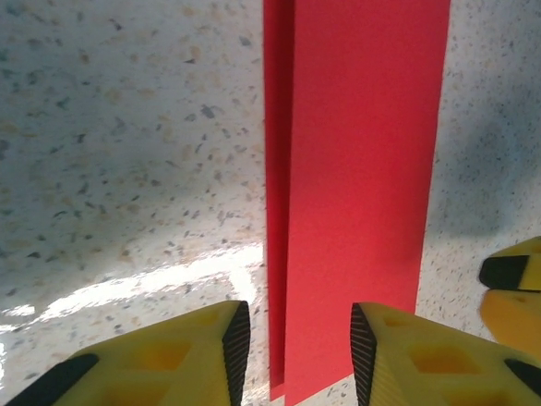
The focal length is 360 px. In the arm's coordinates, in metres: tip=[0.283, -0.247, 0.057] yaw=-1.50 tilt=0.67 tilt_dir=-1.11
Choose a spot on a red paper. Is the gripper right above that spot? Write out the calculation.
Red paper: at (372, 22)
Going straight down, the gripper lands at: (223, 256)
Gap right in the image ≈ 0.068 m
Gap up in the image ≈ 0.086 m
Image right, in the arm's axes = (cos(yaw), sin(yaw)) = (cos(-1.50), sin(-1.50)) = (0.071, -0.997)
Image up, in the arm's axes = (-sin(yaw), cos(yaw)) = (0.997, 0.071)
Move = gap right × image right + gap up × image up = 0.068 × (0.071, -0.997) + 0.086 × (0.997, 0.071) = (0.091, -0.062) m
Target = tip + move = (0.283, -0.247) + (0.091, -0.062) = (0.374, -0.309) m
Distance to move = √(0.091² + (-0.062)²) = 0.110 m
Lined up (within 0.02 m)? 0.110 ≥ 0.02, so no
